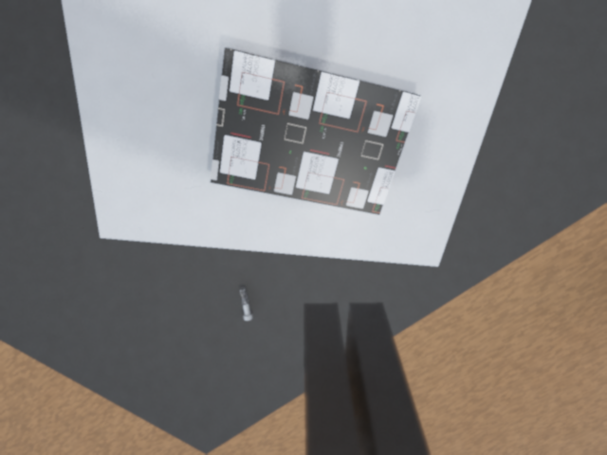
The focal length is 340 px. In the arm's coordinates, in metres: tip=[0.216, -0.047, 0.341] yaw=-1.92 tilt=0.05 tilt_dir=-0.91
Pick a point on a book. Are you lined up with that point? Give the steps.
Book: at (308, 133)
Spot straight below the gripper: (303, 132)
Error right in the picture ≈ 0.005 m
Error up in the picture ≈ 0.000 m
Picture right, in the arm's axes = (cos(yaw), sin(yaw)) = (cos(-1.92), sin(-1.92)) = (-0.342, -0.940)
Picture up, in the arm's axes = (-sin(yaw), cos(yaw)) = (0.940, -0.342)
Move = error right × picture right + error up × picture up = 0.005 × (-0.342, -0.940) + 0.000 × (0.940, -0.342) = (-0.002, -0.005) m
New position = tip + move = (0.216, -0.047) + (-0.002, -0.005) = (0.214, -0.052) m
Length of the move = √((-0.002)² + (-0.005)²) = 0.005 m
Lined up (within 0.02 m)? 0.005 < 0.02, so yes
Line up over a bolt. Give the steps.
Bolt: at (246, 304)
Spot straight below the gripper: (303, 132)
Error right in the picture ≈ -0.071 m
Error up in the picture ≈ -0.211 m
Picture right, in the arm's axes = (cos(yaw), sin(yaw)) = (cos(-1.92), sin(-1.92)) = (-0.342, -0.940)
Picture up, in the arm's axes = (-sin(yaw), cos(yaw)) = (0.940, -0.342)
Move = error right × picture right + error up × picture up = -0.071 × (-0.342, -0.940) + (-0.211) × (0.940, -0.342) = (-0.174, 0.139) m
New position = tip + move = (0.216, -0.047) + (-0.174, 0.139) = (0.042, 0.092) m
Length of the move = √((-0.174)² + 0.139²) = 0.223 m
Lined up to begin with (within 0.02 m)? 0.223 ≥ 0.02, so no
